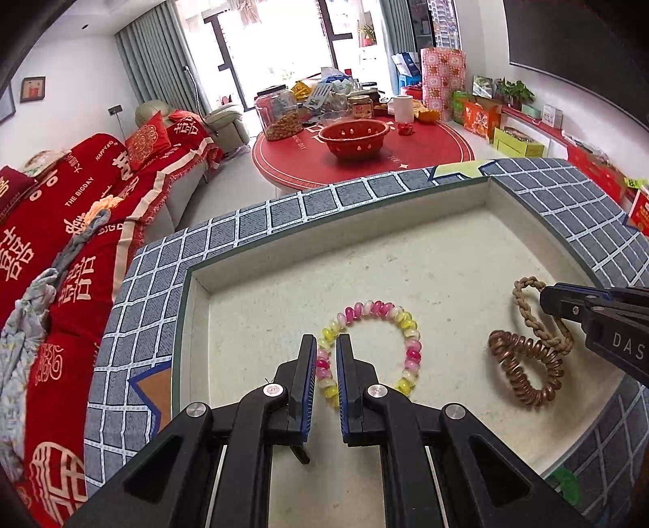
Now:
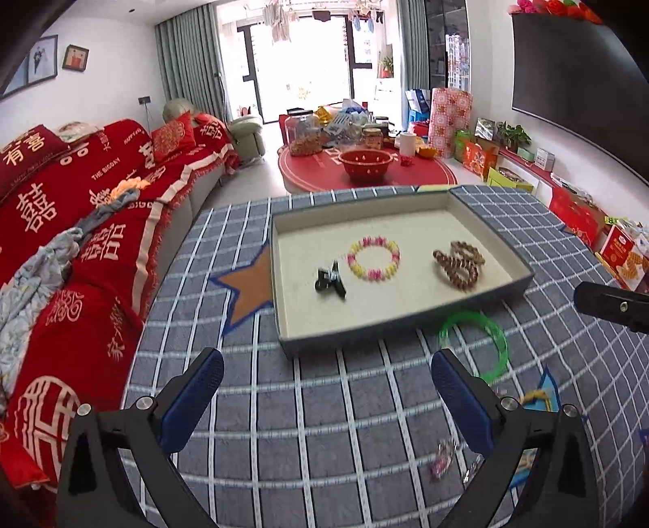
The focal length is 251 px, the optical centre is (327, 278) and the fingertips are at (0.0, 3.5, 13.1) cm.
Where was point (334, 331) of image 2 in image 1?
out of view
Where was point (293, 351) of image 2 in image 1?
out of view
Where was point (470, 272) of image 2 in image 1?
[549, 363]
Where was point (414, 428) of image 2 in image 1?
out of view
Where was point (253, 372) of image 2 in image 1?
out of view
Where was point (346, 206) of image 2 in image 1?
[321, 227]
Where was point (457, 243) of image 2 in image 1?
[522, 285]
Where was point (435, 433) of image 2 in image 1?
out of view
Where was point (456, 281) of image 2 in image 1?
[526, 394]
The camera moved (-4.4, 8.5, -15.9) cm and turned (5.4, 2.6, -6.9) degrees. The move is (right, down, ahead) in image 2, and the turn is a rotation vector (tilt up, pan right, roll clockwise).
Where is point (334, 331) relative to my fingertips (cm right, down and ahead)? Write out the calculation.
Same point in image 1: out of view, so can't triangulate
Estimated depth ≈ 19.5 cm
Right of the camera = (x − centre x) × depth / focal length = (334 − 327) × 19.5 / 251 = 0.5 cm
Down from the camera = (y − centre y) × depth / focal length = (331 − 278) × 19.5 / 251 = 4.1 cm
From the fingertips = (right, down, depth) − fingertips = (0.5, 4.1, 19.5) − (0.0, 3.5, 13.1) = (0.5, 0.6, 6.4) cm
Would closing now pinch that exact spot? no
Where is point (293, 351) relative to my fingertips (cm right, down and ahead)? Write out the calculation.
Same point in image 1: out of view, so can't triangulate
Estimated depth ≈ 20.7 cm
Right of the camera ≈ -2.9 cm
Down from the camera ≈ 6.3 cm
From the fingertips = (right, down, depth) − fingertips = (-2.9, 6.3, 20.7) − (0.0, 3.5, 13.1) = (-2.9, 2.8, 7.6) cm
Would closing now pinch that exact spot? no
